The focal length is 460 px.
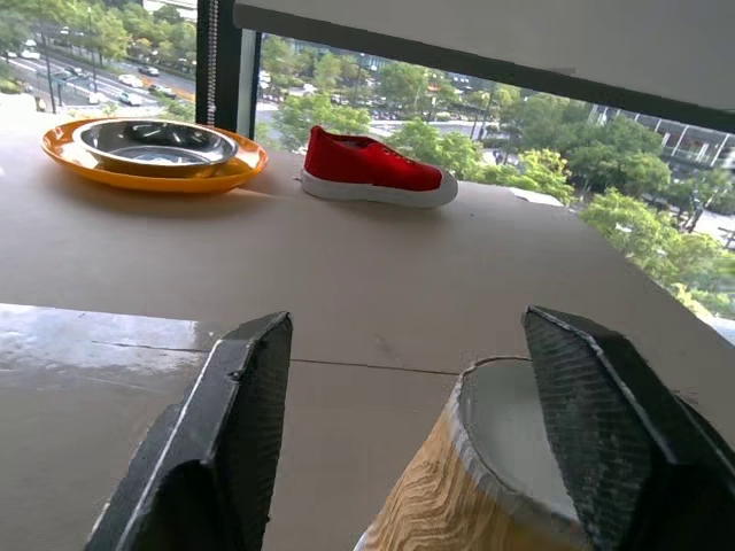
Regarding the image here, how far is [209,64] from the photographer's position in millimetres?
713

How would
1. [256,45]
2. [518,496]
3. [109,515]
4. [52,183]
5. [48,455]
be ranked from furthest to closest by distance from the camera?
[256,45]
[52,183]
[48,455]
[518,496]
[109,515]

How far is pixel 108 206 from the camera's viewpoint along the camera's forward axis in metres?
0.354

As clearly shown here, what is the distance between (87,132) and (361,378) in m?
0.380

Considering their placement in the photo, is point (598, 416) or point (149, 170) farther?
point (149, 170)

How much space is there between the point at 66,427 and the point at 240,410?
0.152m

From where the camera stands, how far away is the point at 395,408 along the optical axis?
21.5 cm

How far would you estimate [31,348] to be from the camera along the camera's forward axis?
0.213 meters

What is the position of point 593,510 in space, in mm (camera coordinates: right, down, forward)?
(37, 37, 72)

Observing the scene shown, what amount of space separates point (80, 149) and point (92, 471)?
0.341 meters

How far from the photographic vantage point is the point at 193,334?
0.240m

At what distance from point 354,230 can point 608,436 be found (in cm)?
33.6

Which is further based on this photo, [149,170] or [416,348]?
[149,170]

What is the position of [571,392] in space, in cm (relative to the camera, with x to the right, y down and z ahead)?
(3.8, 2.0, 8.1)

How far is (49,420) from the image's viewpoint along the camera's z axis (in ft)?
0.591

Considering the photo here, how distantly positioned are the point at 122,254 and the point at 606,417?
29.8 centimetres

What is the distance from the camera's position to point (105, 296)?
0.254 meters

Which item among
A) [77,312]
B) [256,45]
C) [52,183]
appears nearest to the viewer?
[77,312]

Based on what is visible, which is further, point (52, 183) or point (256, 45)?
point (256, 45)

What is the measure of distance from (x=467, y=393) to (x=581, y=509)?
0.041m

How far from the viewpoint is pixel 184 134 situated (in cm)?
48.3

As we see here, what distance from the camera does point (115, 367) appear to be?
0.211 metres

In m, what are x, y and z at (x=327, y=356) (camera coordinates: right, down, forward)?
(-0.016, 0.042, 0.241)
